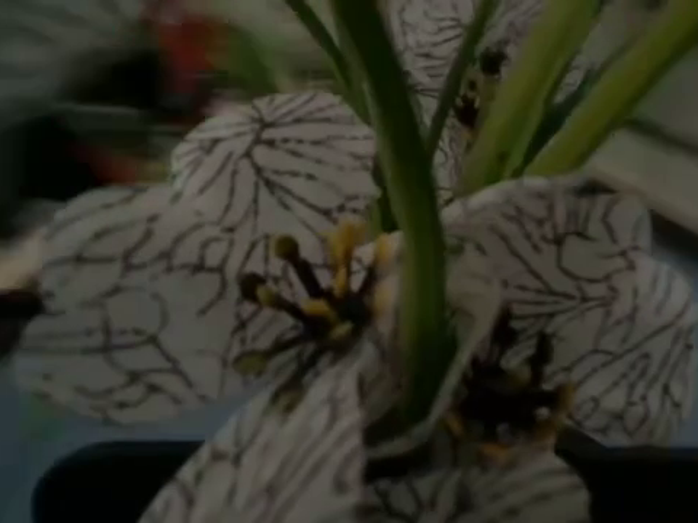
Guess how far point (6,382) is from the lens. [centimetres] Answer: 51.3 centimetres
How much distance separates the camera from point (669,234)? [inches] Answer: 15.4 inches
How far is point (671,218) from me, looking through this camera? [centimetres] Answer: 39.2 centimetres
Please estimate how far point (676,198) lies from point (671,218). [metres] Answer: 0.022 metres
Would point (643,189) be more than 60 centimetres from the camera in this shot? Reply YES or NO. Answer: NO
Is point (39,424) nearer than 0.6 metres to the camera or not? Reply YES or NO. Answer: YES
